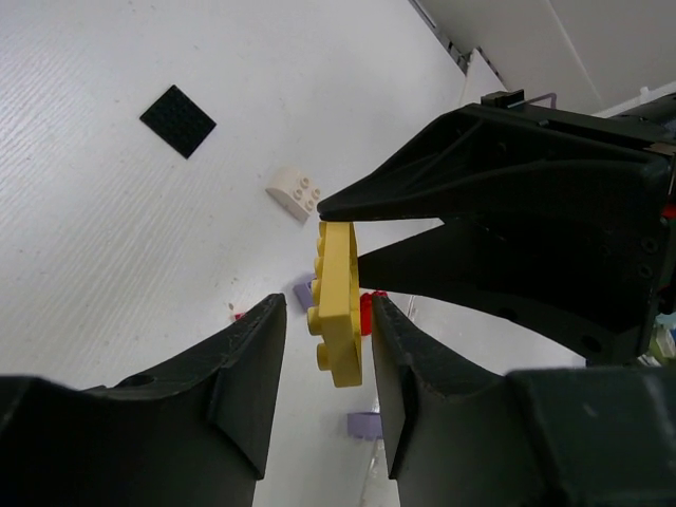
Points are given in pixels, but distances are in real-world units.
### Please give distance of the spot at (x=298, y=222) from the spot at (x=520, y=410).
0.394 m.

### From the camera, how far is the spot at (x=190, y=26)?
0.378 m.

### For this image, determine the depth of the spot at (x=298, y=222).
0.420 m.

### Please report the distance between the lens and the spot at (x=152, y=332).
0.309 m.

